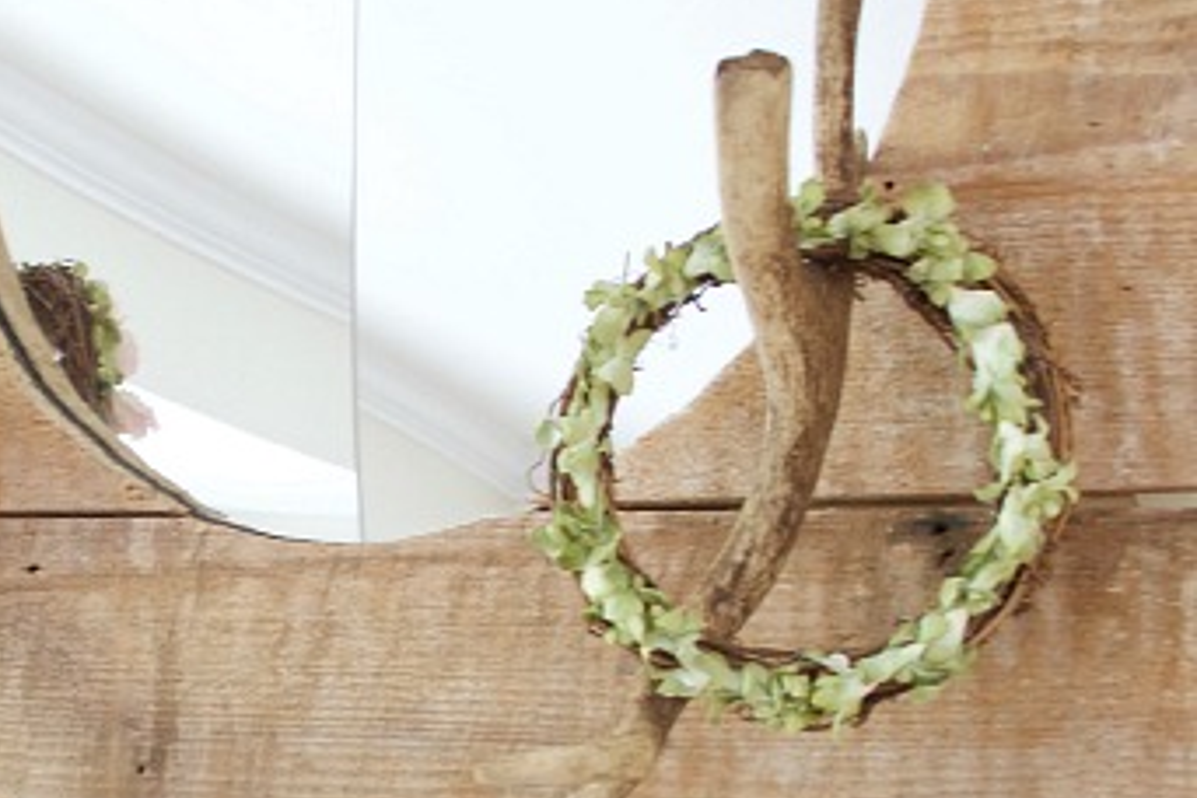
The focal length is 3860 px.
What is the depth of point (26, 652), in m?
1.45
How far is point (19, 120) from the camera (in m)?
1.50
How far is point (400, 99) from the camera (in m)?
1.39
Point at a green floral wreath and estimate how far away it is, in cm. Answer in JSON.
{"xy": [992, 393], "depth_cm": 117.5}
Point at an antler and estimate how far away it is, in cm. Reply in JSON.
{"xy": [740, 558], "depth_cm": 120.9}
